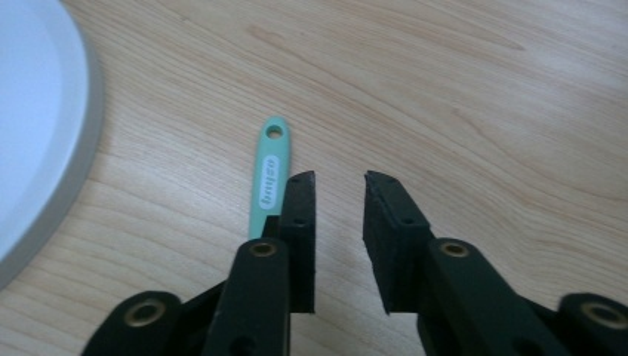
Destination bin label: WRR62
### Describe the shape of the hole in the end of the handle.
round to oval

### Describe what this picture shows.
A black two-jawed gripper is above a light wood-grain surface, with a mint-green handle behind its left jaw and part of a pale round object at the left edge.

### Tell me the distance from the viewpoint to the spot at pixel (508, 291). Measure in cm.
5.7 cm

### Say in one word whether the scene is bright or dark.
bright

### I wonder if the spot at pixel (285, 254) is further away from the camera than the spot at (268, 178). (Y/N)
N

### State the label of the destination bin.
WRR62

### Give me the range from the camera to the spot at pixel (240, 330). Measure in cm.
4.9 cm

